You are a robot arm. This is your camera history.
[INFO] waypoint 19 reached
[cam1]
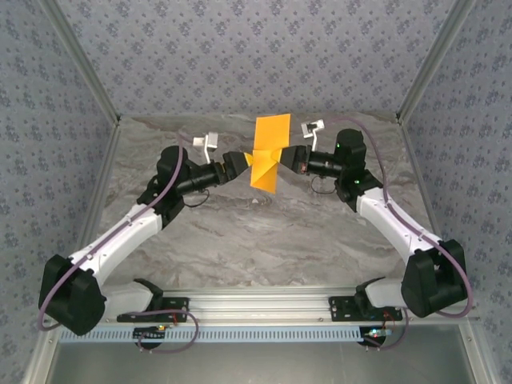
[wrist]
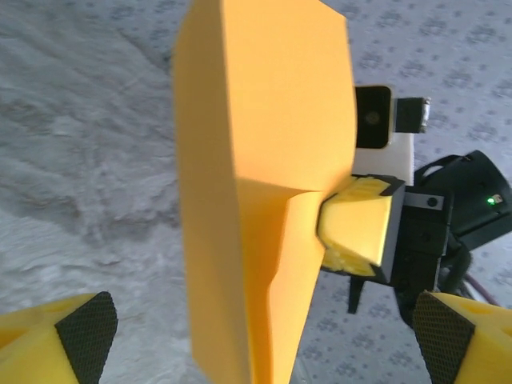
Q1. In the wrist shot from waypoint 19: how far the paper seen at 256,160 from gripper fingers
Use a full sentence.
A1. The separation between the fingertips and the paper seen at 256,160 measures 5.4 cm.

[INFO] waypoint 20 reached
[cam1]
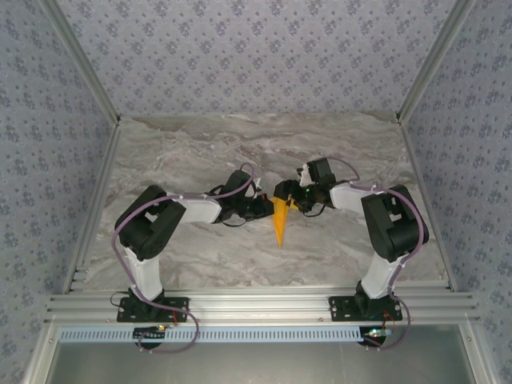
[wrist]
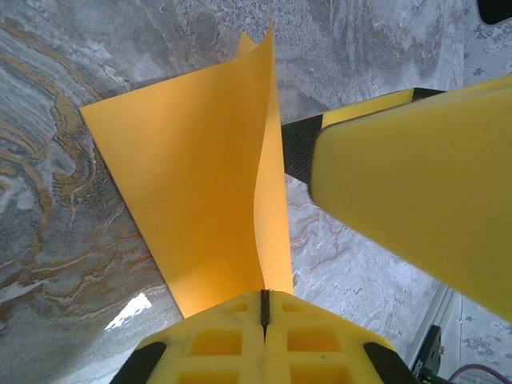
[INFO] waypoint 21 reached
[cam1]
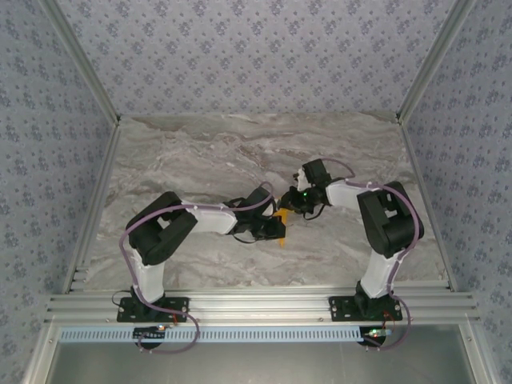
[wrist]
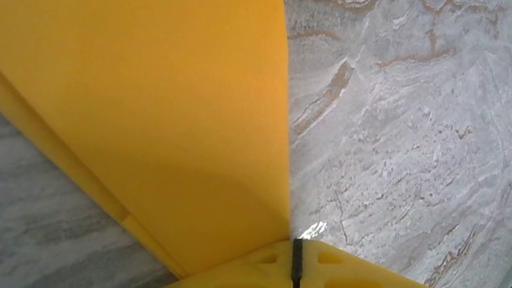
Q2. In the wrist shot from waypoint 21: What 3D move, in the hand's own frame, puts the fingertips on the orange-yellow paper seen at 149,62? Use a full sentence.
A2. Relative to the gripper's fingertips, the orange-yellow paper seen at 149,62 is positioned 2.4 cm to the left, 5.6 cm up and 1.1 cm back.

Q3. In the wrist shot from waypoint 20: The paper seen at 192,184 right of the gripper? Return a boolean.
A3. false

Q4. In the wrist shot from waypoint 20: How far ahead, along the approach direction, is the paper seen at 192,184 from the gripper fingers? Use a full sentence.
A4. The approach-axis offset between the TCP and the paper seen at 192,184 is 2.6 cm.

